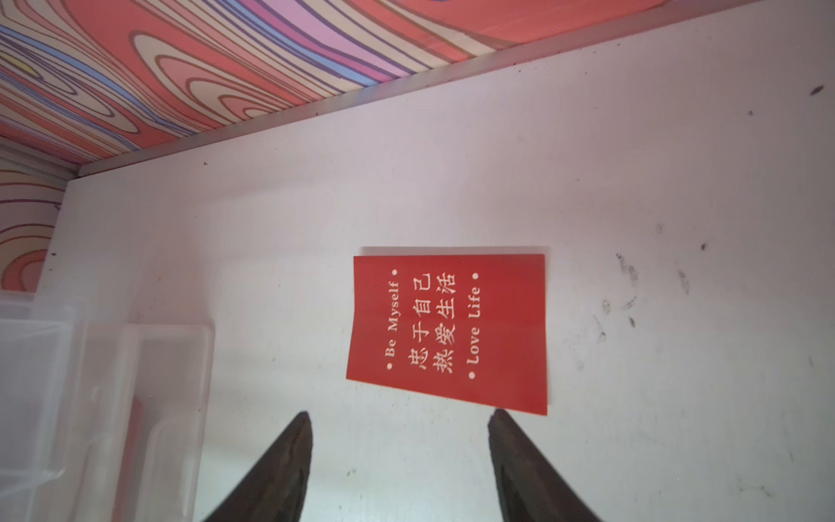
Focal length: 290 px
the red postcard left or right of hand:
right
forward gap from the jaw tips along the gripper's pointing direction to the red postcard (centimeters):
10.6
